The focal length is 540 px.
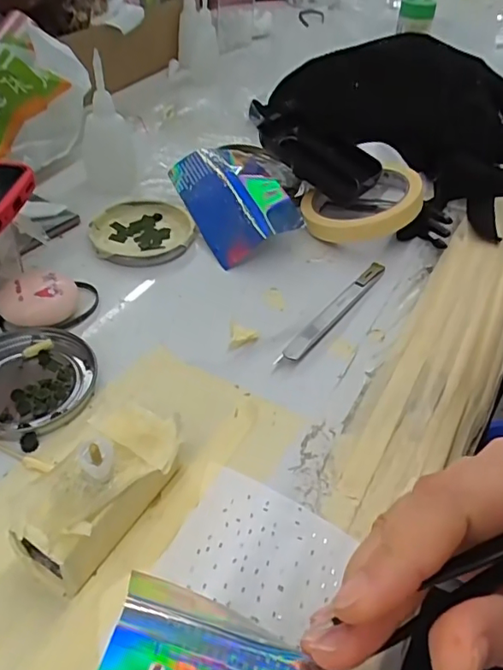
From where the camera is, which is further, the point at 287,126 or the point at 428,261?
the point at 287,126

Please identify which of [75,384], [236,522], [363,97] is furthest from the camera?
[363,97]

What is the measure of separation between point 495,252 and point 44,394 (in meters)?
0.35

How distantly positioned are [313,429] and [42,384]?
15.8 cm

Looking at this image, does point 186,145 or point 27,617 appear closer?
point 27,617

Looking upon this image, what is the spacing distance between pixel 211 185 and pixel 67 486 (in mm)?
288

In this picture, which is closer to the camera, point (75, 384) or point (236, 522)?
point (236, 522)

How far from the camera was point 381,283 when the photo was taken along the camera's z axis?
402 mm

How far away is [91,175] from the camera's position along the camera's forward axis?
0.47m

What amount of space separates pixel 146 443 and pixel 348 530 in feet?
0.35

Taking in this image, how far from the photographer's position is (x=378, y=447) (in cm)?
29.6

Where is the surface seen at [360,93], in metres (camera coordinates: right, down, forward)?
(0.113, -0.250, 0.556)

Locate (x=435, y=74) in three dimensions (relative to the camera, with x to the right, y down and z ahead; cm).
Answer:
(17.3, -24.5, 50.5)

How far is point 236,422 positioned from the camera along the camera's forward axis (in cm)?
30.5

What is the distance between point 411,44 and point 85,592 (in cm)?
55.6

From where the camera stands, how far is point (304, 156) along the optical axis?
0.47 m

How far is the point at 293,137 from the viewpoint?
491mm

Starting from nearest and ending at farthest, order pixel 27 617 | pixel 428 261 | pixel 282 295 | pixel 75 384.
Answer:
pixel 27 617 → pixel 75 384 → pixel 282 295 → pixel 428 261

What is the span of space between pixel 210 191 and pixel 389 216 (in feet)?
0.48

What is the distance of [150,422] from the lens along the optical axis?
0.26 m

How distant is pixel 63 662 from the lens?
21.5 cm

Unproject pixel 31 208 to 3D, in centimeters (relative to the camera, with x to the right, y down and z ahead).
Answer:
(-18.0, -10.4, 44.0)

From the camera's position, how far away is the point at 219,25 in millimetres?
820
